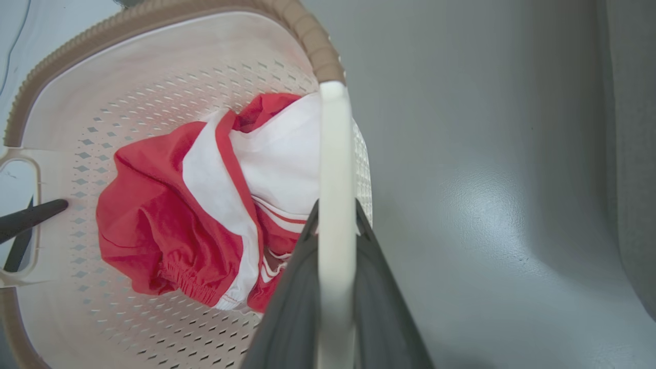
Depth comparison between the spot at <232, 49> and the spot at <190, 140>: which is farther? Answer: The spot at <190, 140> is the farther one.
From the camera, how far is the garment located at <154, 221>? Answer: The garment located at <154, 221> sits about 0.183 m away.
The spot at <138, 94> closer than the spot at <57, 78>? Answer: No.
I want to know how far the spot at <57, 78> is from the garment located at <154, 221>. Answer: 0.111 m or so.
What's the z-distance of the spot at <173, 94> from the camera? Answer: That's 0.187 m.
